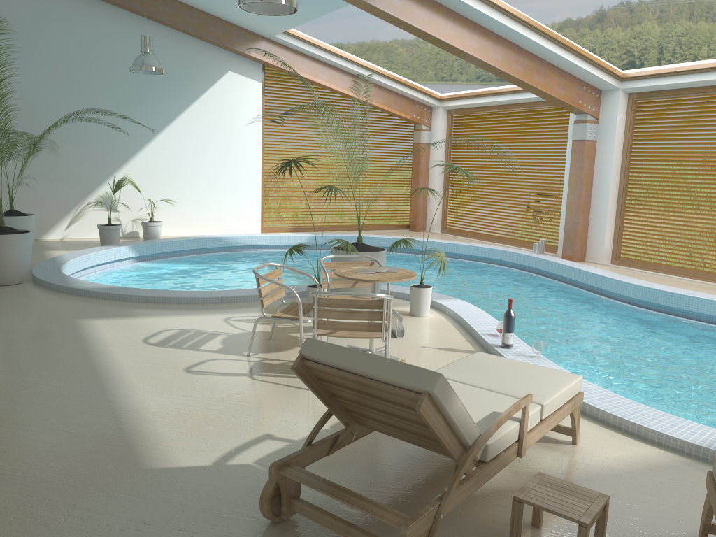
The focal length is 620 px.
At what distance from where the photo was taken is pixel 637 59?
1717 cm

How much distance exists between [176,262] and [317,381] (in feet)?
29.8

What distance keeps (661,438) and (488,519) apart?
1.51 m

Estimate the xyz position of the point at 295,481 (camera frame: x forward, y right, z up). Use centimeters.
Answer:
(279, -28, -96)

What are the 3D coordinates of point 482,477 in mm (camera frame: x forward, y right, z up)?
(2706, 542, -911)

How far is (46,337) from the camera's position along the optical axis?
554 cm

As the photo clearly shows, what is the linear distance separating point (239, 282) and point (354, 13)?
13569mm

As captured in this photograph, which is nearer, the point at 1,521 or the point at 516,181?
the point at 1,521

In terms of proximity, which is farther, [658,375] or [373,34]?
[373,34]

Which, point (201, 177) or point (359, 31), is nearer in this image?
point (201, 177)

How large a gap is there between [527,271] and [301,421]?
28.1 ft

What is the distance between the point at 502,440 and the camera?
9.31ft

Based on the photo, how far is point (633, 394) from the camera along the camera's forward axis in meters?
5.37

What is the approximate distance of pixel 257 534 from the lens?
273 centimetres

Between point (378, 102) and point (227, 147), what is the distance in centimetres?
372

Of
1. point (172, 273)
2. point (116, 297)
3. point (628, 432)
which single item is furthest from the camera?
point (172, 273)

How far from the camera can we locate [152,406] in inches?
161

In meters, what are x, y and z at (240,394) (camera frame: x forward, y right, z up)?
(4.37, -0.83, -0.88)

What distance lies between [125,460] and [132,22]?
10.7 metres

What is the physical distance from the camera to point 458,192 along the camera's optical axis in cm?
1525

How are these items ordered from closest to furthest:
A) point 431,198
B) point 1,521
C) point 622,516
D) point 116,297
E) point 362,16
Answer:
point 1,521 < point 622,516 < point 116,297 < point 431,198 < point 362,16

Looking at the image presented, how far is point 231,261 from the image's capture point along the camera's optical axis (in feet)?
38.3

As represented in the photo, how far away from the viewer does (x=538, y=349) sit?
16.9 ft
